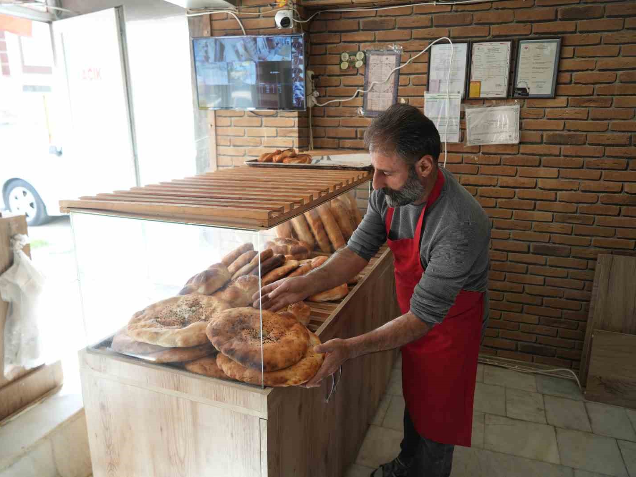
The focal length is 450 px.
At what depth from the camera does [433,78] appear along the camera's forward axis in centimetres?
321

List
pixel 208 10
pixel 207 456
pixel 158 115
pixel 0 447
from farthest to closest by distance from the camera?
pixel 158 115, pixel 208 10, pixel 0 447, pixel 207 456

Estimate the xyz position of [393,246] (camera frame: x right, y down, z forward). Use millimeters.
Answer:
(322, 33, 1900)

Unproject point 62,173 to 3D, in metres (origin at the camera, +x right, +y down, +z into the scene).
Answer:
(-3.23, -0.82, 5.71)

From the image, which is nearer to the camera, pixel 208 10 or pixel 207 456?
pixel 207 456

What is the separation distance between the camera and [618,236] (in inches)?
120

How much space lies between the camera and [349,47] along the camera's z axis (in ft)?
11.0

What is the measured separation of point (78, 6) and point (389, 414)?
421 centimetres

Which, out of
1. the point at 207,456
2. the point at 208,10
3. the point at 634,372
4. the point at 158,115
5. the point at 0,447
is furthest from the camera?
the point at 158,115

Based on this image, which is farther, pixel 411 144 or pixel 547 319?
pixel 547 319

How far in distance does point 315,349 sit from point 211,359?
0.30m

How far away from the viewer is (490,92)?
3.09 meters

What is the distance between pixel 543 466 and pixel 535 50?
2.56 metres

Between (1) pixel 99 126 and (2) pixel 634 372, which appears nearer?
(2) pixel 634 372

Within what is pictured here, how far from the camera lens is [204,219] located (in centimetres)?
124

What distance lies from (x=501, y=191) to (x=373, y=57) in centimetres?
137

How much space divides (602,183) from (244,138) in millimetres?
2621

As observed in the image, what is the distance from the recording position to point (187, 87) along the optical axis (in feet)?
13.5

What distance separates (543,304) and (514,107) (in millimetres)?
1455

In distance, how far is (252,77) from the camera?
10.8 ft

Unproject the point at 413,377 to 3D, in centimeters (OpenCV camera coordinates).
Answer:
(40, 59, 187)

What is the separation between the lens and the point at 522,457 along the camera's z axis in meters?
2.44

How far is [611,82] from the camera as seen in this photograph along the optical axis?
9.41 feet
